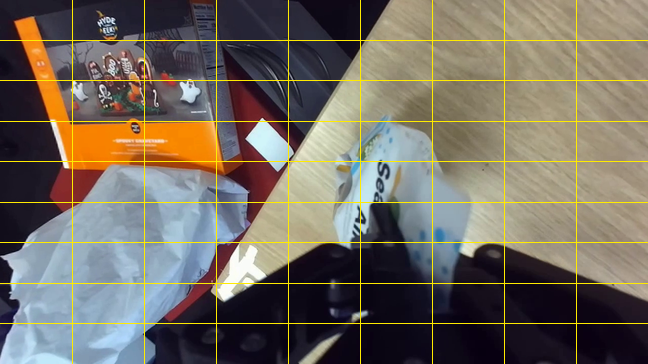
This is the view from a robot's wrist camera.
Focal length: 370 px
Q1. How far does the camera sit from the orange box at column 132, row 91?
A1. 53.8 cm.

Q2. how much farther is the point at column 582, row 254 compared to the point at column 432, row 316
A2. 17.6 cm.

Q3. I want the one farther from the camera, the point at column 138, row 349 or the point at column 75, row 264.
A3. The point at column 138, row 349.

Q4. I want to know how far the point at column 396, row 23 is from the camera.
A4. 25.7 cm.

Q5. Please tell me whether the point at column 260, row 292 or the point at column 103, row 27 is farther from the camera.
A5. The point at column 103, row 27.

